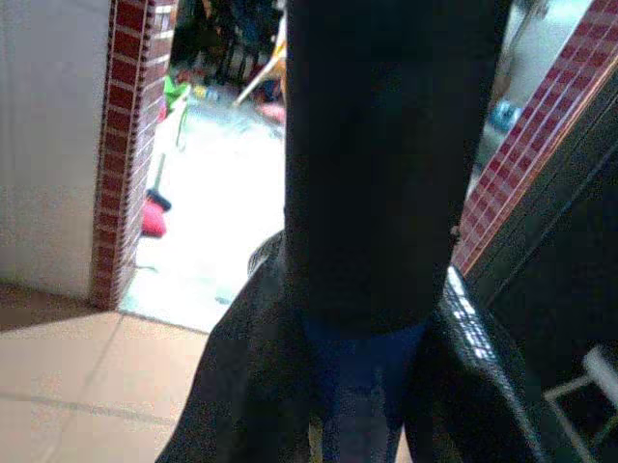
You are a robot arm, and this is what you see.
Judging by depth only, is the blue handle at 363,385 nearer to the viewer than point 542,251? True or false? true
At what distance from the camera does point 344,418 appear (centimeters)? The camera is 6.9 cm from point 344,418.
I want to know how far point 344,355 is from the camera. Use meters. 0.061 m, roughly.
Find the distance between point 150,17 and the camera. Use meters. About 0.721 m from the camera.
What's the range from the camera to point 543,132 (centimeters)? It's about 94.5 cm away.
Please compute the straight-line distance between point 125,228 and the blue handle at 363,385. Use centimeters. Straight line: 100.1 cm.
